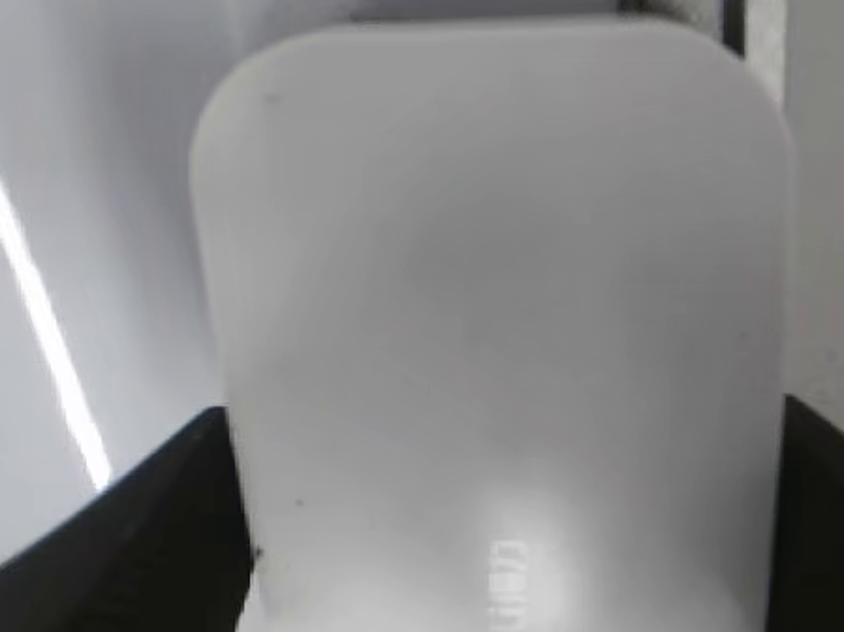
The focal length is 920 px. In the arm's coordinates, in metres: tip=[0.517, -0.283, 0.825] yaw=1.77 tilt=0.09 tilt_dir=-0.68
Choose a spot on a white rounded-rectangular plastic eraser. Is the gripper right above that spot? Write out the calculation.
White rounded-rectangular plastic eraser: at (491, 397)
Going straight down, the gripper lands at: (495, 462)
Gap right in the image ≈ 0.000 m
Gap up in the image ≈ 0.019 m
Image right, in the arm's axes = (cos(yaw), sin(yaw)) = (cos(1.77), sin(1.77)) = (-0.198, 0.980)
Image up, in the arm's axes = (-sin(yaw), cos(yaw)) = (-0.980, -0.198)
Move = gap right · image right + gap up · image up = 0.000 · (-0.198, 0.980) + 0.019 · (-0.980, -0.198) = (-0.019, -0.004) m
Target = tip + move = (0.517, -0.283) + (-0.019, -0.004) = (0.498, -0.287) m
Length of the move = √((-0.019)² + (-0.004)²) = 0.019 m
Lined up (within 0.02 m)? 0.019 < 0.02, so yes
